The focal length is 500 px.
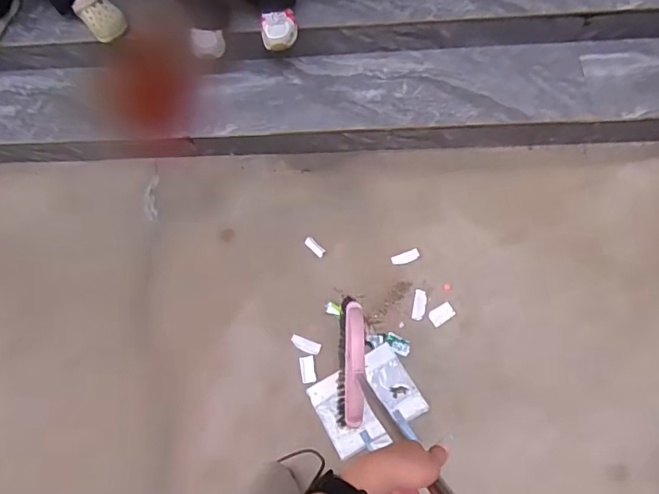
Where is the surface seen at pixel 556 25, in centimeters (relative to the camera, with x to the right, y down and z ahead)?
(66.5, -64.9, 147.4)

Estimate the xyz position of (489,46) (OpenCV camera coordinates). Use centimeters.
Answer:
(49.1, -61.7, 154.3)

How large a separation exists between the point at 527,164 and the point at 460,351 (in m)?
0.583

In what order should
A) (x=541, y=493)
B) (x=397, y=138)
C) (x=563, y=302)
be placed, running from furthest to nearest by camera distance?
(x=397, y=138), (x=563, y=302), (x=541, y=493)

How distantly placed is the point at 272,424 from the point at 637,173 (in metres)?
1.232

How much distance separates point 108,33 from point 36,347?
3.307ft

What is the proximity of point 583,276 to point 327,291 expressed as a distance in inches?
27.38

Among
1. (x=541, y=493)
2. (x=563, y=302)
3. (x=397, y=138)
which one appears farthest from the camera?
(x=397, y=138)

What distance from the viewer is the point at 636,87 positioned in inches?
57.12

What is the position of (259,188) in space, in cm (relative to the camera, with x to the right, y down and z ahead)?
(-21.7, -18.0, 153.2)

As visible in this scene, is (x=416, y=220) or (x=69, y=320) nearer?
(x=416, y=220)

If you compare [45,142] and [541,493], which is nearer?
[541,493]

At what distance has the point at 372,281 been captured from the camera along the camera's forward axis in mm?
1404

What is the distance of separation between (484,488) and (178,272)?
3.317ft

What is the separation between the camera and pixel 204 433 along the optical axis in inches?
47.50

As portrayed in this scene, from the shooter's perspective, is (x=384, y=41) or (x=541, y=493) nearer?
(x=541, y=493)

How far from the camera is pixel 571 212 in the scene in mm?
1411

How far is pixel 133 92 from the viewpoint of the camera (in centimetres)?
155.7

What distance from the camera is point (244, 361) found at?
4.402 feet

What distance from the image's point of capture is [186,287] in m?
1.474

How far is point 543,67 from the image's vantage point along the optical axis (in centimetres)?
149.8

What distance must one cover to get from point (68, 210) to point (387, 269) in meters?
1.156

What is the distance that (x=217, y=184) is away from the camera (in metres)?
1.542
